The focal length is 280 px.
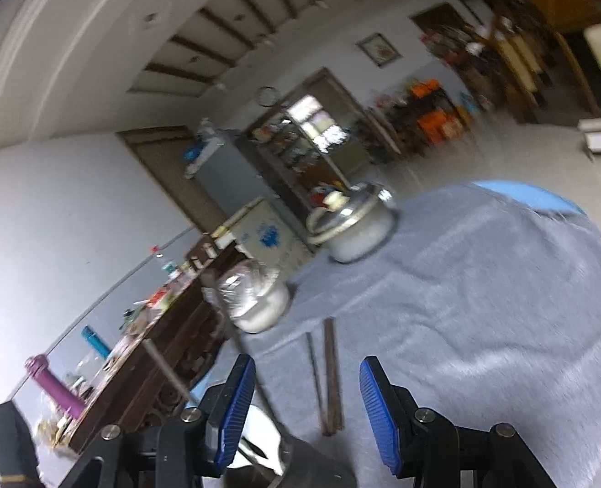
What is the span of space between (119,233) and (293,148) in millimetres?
3493

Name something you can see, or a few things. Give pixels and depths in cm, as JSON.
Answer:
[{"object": "loose chopsticks", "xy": [330, 376], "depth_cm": 35.2}, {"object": "holder", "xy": [299, 486], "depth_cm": 14.3}]

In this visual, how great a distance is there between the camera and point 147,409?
48.5 centimetres

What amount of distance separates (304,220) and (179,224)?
1449mm

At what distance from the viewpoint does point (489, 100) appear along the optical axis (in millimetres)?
3334

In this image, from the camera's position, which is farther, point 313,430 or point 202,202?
point 202,202

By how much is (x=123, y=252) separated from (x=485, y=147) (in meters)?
3.40

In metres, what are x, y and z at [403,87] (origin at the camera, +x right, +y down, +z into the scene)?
(1.625, -2.624, 3.875)

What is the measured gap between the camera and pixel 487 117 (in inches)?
123.11

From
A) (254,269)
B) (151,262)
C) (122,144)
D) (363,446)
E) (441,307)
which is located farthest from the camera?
(122,144)

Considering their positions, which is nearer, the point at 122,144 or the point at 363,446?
the point at 363,446

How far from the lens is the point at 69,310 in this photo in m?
1.20

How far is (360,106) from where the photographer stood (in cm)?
421.7

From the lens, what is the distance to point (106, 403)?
414 millimetres

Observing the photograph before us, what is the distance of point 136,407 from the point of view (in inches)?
18.31

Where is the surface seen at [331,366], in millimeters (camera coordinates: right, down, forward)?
(45, 173, 371)

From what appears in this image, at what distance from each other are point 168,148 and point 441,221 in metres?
3.51

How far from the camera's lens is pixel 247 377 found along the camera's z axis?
9.5 cm
